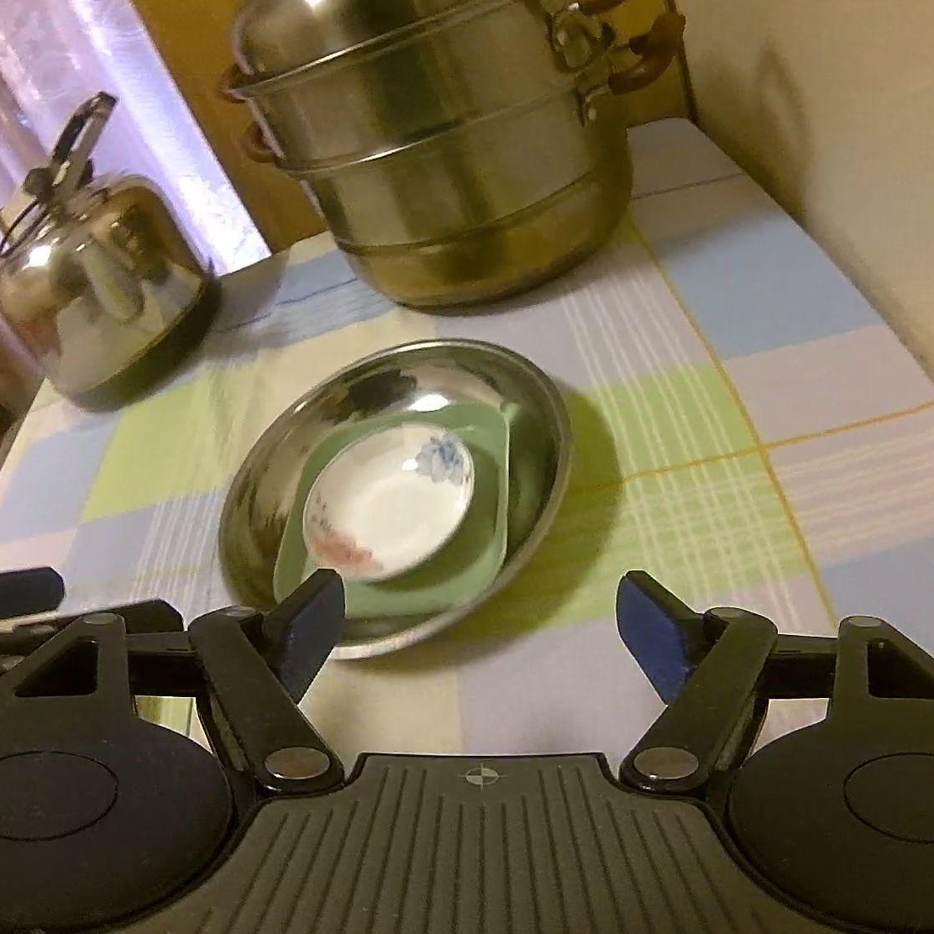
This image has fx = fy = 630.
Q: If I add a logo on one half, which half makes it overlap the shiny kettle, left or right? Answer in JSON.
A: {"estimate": "left"}
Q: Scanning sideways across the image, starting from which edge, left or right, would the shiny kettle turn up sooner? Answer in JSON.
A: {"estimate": "left"}
